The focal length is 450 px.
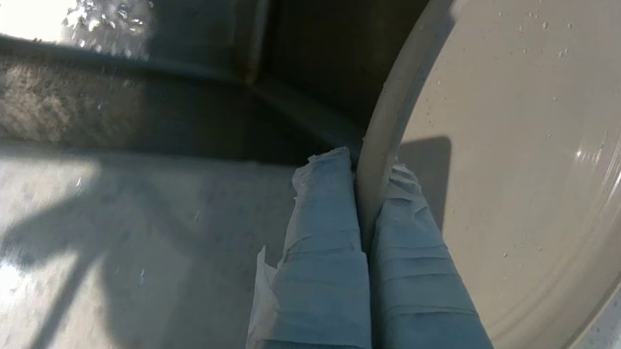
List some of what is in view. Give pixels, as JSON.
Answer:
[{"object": "tabletop", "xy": [43, 233]}, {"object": "wet white plate", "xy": [562, 150]}]

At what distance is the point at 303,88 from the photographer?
1.090ft

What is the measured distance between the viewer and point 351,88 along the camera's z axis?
0.29 metres

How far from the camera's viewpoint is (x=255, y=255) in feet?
0.66

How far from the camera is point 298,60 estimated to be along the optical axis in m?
0.34
